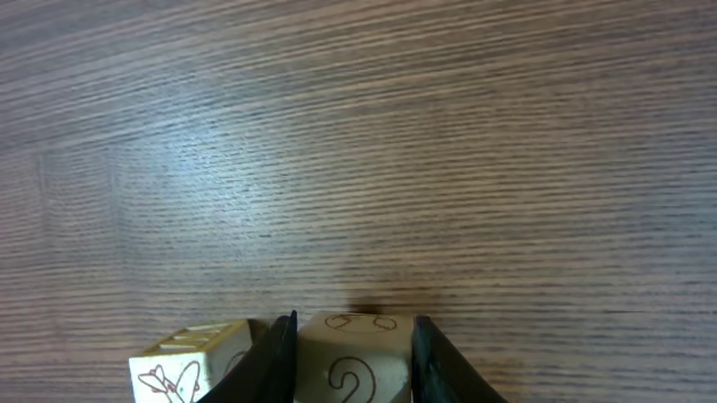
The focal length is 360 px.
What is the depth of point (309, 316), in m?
0.136
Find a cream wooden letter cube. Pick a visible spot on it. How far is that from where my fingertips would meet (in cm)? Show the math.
Where the fingertips would meet: at (354, 334), depth ≈ 9.5 cm
Cream wooden letter cube: at (354, 345), depth ≈ 8.8 cm
Ahead = object depth - fingertip depth = 8.8 - 9.5 = -0.7 cm
Right of the fingertips ≈ 0.0 cm
Down from the fingertips ≈ 0.0 cm
Distance = sqrt(ahead^2 + right^2 + down^2) = sqrt((-0.7)^2 + 0.0^2 + 0.0^2) = 0.7 cm
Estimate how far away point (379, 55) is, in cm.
12.7
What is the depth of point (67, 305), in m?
0.157
